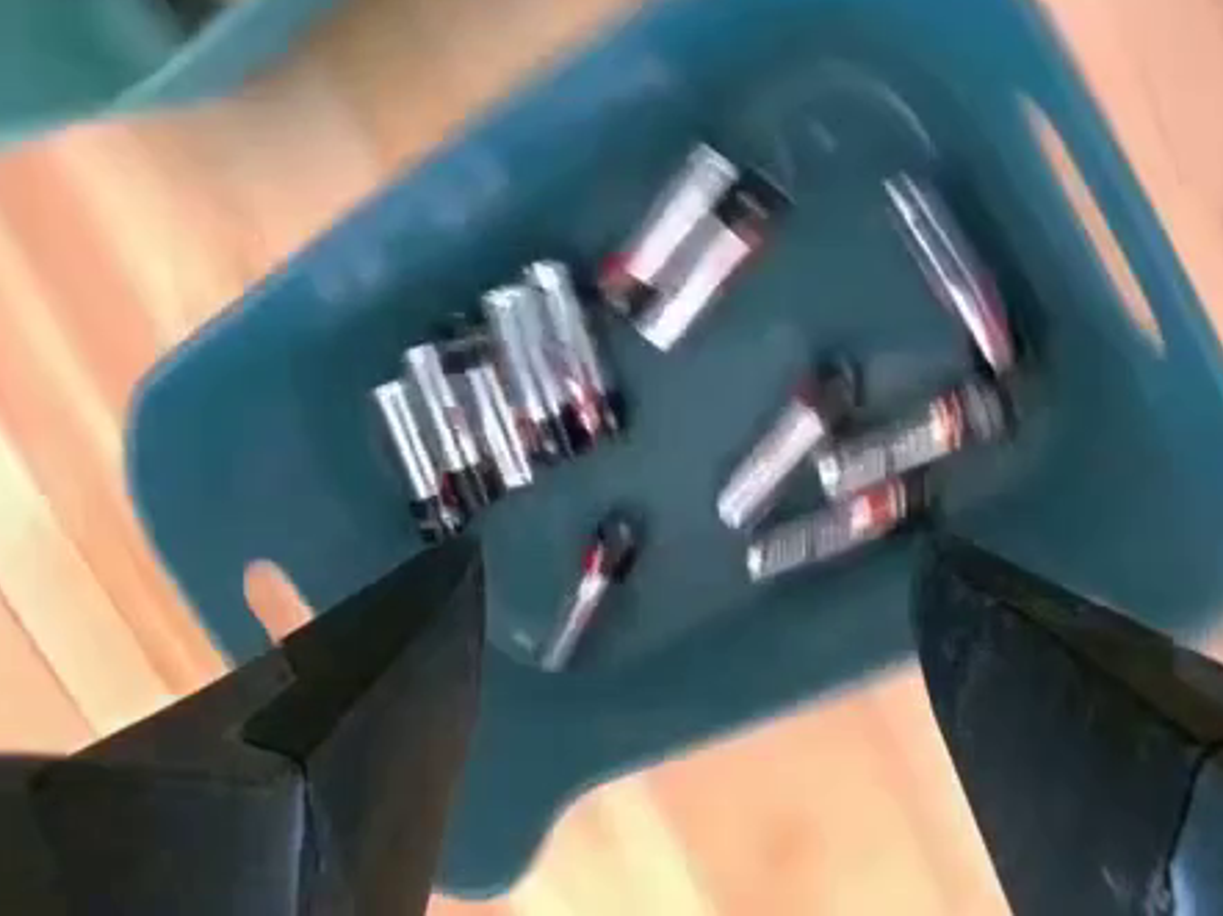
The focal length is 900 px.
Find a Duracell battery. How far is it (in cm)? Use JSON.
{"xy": [593, 419], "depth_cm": 24.0}
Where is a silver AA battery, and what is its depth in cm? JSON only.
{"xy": [964, 419], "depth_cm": 22.0}
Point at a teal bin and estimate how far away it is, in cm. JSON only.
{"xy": [853, 53], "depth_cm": 20.4}
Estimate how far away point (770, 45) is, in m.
0.196
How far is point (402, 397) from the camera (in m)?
0.253
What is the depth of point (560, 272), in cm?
23.2
